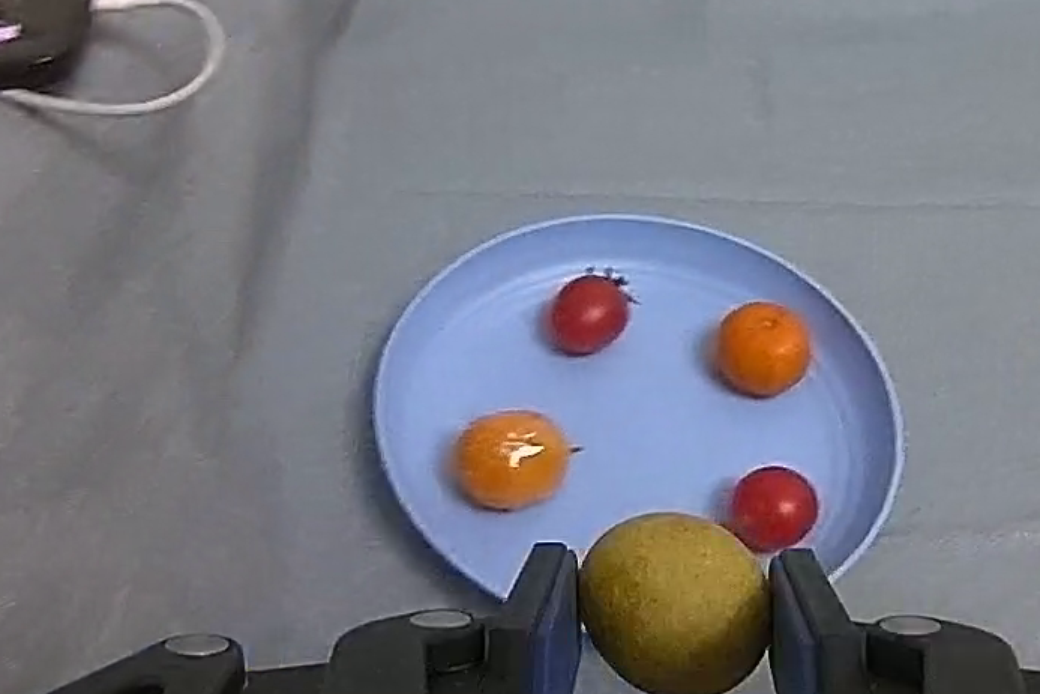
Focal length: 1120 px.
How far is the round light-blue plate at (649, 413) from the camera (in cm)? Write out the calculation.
Physical size ≈ 20.2 cm
Edge pixels: (374, 418), (890, 381)
Size in pixels = √((890 - 374)² + (418 - 381)²) = 517 px
Depth = focal length · physical size / size in pixels = 1120 · 20.2 / 517 = 43.8 cm
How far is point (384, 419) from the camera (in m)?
0.395
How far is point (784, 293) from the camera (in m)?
0.477
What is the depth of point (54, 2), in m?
0.318
